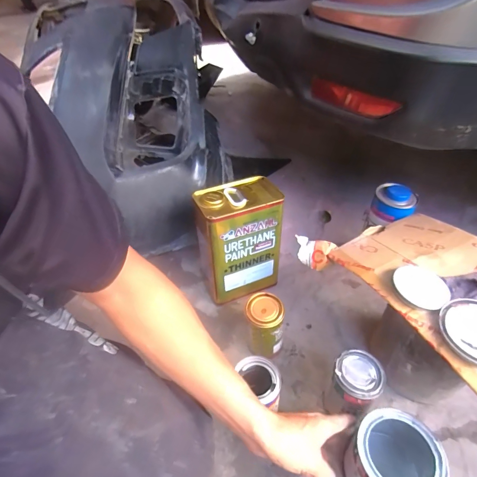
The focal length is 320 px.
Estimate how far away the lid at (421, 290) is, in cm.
47.1
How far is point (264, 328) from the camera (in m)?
0.58
